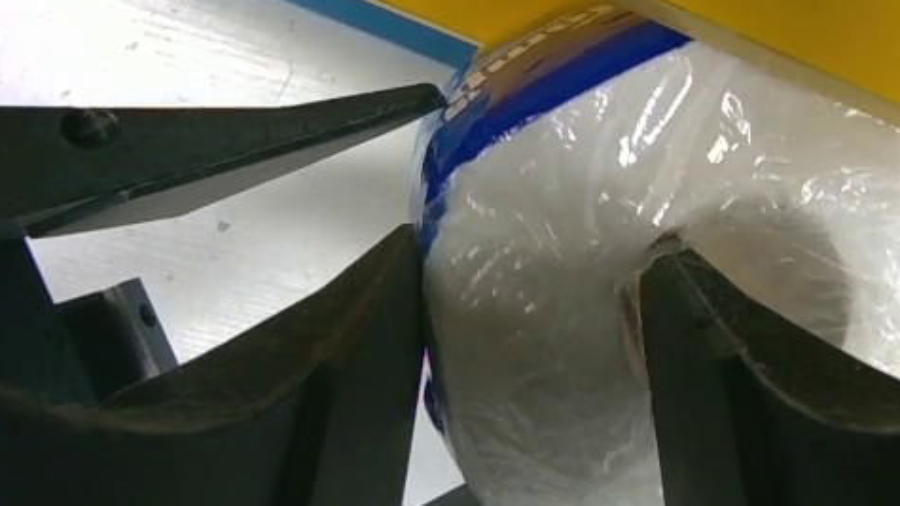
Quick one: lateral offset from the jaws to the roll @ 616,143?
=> right by 1.4 cm
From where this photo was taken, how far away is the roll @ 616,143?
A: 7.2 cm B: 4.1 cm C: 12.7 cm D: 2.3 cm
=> C
